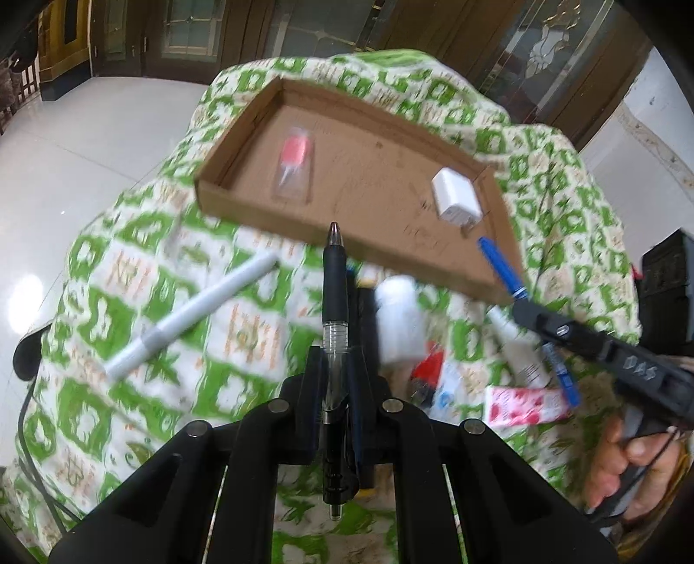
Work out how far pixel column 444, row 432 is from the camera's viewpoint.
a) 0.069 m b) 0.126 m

a

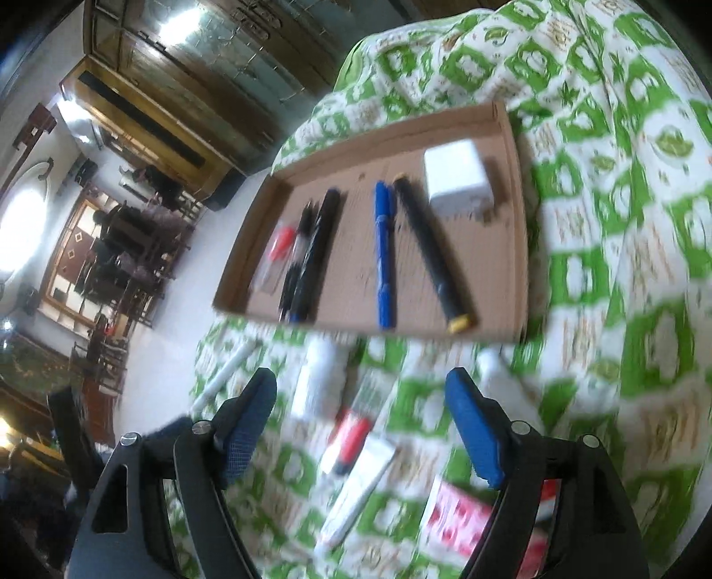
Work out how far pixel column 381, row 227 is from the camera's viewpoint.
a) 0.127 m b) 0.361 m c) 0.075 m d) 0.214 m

d

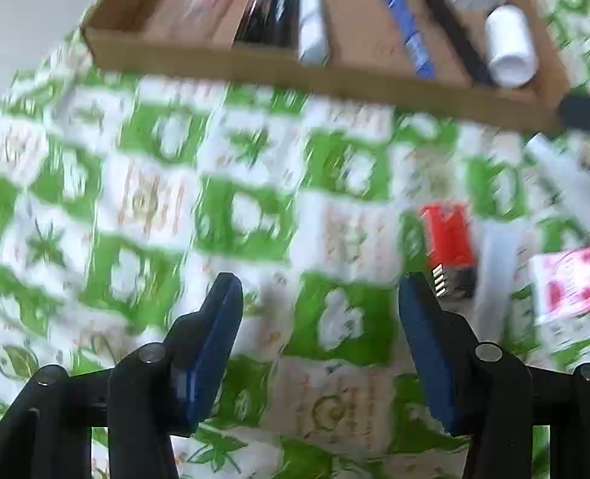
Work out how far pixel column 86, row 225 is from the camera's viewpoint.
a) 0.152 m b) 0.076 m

a

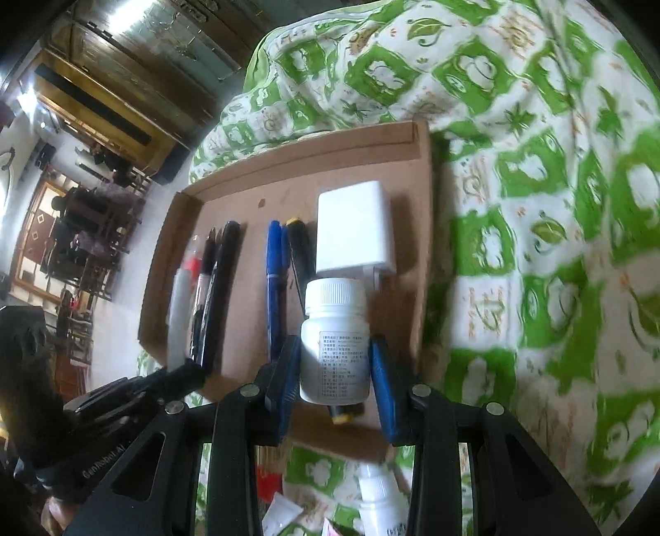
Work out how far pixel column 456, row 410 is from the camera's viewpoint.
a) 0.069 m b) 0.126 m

a

